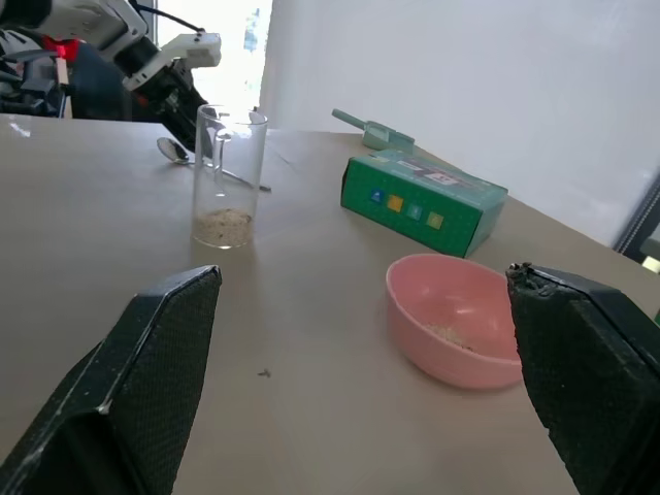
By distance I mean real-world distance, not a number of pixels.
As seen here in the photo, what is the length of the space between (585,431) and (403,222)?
17.41 inches

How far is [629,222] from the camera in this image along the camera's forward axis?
2.463 feet

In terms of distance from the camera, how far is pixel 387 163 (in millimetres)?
538

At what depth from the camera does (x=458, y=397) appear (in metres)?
0.279

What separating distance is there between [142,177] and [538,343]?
493 mm

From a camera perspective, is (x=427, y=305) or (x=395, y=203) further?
(x=395, y=203)

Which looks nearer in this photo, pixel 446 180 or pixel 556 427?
pixel 556 427

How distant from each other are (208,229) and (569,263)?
0.465m

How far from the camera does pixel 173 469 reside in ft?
0.237

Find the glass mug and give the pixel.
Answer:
(230,175)

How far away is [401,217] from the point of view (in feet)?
1.652

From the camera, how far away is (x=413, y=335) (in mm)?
280

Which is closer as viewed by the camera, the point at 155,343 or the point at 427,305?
the point at 155,343

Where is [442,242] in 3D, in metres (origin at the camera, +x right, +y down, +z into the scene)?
(0.139, -0.007, 0.482)

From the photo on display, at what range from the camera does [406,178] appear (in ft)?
1.619

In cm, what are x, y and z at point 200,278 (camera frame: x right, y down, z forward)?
(-2.8, 0.7, 9.1)

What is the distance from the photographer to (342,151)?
776 mm

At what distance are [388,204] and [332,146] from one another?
0.315m
